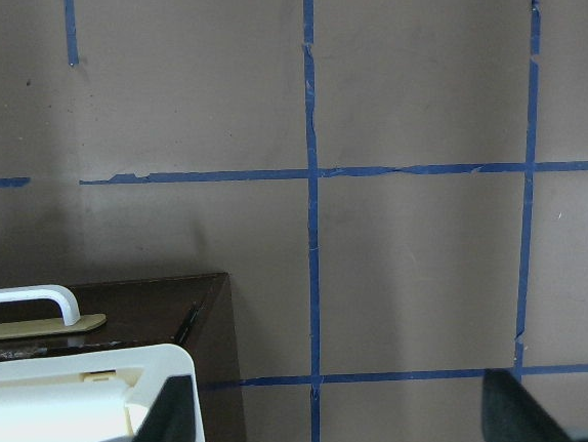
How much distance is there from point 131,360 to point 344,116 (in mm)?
321

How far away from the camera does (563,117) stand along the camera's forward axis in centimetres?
50.4

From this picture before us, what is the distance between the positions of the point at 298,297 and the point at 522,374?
28.0cm

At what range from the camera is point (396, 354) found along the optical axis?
1.798 ft

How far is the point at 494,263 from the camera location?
531 millimetres

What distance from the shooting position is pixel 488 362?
21.76 inches

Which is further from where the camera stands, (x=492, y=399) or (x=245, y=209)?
(x=245, y=209)

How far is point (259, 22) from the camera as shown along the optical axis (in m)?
0.48

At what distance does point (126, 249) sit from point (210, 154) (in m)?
0.14

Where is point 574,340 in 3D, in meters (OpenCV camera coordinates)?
(0.325, 0.139, 0.550)

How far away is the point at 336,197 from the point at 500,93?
20.4cm

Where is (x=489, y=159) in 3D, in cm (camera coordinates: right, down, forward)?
(21.1, -6.6, 51.1)

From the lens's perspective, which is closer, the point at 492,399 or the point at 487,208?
the point at 492,399

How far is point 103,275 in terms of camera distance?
52.2 centimetres

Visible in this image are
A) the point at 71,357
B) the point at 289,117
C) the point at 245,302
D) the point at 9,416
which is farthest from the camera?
the point at 245,302

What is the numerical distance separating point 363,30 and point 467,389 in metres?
0.42

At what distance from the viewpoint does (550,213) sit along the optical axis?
0.52 metres

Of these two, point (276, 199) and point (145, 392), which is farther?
point (276, 199)

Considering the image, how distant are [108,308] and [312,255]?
214 mm

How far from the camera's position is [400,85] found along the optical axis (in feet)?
1.62

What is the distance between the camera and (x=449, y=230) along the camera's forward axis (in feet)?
1.72

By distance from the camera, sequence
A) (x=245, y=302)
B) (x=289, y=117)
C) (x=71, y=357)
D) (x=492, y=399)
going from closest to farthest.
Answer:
1. (x=492, y=399)
2. (x=71, y=357)
3. (x=289, y=117)
4. (x=245, y=302)

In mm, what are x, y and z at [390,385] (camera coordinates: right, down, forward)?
(112, 190, 555)
